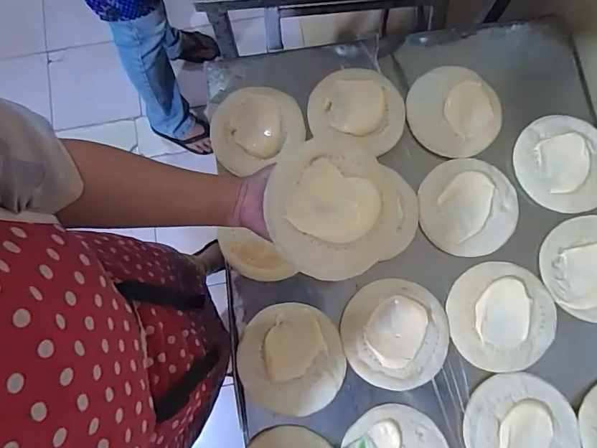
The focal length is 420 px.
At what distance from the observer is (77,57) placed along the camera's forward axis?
1.528 meters

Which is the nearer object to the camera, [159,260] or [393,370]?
[393,370]

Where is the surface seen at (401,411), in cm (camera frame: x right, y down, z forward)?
(14.3, 25.9, 58.6)

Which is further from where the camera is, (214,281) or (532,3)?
(214,281)

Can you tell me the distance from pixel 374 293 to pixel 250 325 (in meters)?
0.185

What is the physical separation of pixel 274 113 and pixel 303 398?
1.369 feet

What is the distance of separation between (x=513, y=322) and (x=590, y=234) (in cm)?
18.2

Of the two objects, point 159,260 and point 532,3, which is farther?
point 532,3

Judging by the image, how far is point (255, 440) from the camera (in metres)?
0.577

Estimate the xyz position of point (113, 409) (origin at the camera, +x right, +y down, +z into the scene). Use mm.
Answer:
(-124, 124, 284)

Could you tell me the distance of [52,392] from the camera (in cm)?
22.6

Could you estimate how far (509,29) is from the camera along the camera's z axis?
2.371ft

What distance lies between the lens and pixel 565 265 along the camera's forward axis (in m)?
0.617

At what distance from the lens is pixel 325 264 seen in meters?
0.424

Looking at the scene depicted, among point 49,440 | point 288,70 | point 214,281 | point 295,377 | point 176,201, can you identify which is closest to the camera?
point 49,440

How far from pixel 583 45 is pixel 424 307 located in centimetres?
54.5

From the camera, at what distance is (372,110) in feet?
2.148

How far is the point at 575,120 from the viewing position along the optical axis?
65.0cm

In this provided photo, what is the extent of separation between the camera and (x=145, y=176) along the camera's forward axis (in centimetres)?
41.6

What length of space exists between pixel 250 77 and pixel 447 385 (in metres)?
0.571

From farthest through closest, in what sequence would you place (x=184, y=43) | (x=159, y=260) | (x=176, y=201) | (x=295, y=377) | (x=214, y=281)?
(x=184, y=43) → (x=214, y=281) → (x=159, y=260) → (x=295, y=377) → (x=176, y=201)

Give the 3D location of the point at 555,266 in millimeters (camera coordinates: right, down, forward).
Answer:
(376, 62, 618)

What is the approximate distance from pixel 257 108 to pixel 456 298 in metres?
0.410
